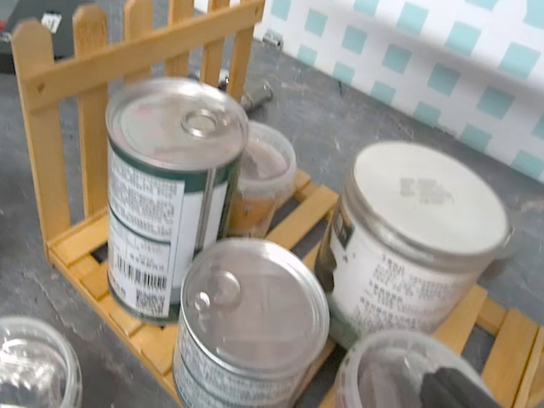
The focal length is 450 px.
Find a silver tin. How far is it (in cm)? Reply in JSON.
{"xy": [174, 124], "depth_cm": 23.7}
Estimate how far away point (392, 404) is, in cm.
19.9
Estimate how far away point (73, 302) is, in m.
0.310
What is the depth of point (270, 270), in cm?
24.8
